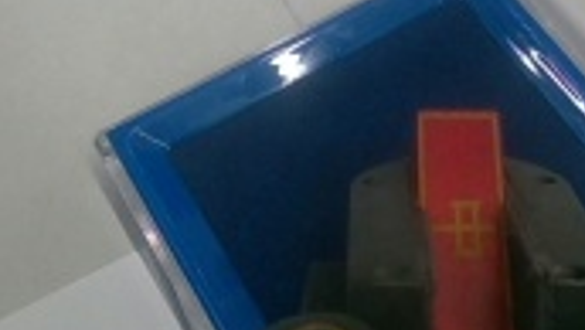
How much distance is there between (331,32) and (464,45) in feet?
0.09

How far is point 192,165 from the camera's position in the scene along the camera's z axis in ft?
0.45

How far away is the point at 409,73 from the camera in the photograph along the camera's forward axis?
141 millimetres

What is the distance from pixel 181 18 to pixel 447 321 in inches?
4.28

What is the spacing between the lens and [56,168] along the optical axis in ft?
0.52

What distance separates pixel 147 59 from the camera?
16.7 cm

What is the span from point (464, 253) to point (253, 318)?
0.05 meters

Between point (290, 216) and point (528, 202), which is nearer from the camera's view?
point (528, 202)

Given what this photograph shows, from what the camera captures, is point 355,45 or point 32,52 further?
point 32,52

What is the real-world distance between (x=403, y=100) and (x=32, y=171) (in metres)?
0.08

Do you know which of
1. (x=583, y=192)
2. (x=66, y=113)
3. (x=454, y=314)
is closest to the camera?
(x=454, y=314)

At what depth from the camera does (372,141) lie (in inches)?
5.31

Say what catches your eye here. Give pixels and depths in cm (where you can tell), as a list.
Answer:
- shallow blue clear-rimmed tray (178,236)
- red block (460,233): 8.9 cm

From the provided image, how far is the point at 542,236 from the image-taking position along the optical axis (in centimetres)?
8.1

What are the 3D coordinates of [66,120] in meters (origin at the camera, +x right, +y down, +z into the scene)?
(-0.046, -0.009, 0.162)

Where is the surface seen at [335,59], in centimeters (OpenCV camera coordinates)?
(0.9, -2.0, 14.3)

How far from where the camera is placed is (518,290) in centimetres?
8.1

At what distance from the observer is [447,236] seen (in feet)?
0.29
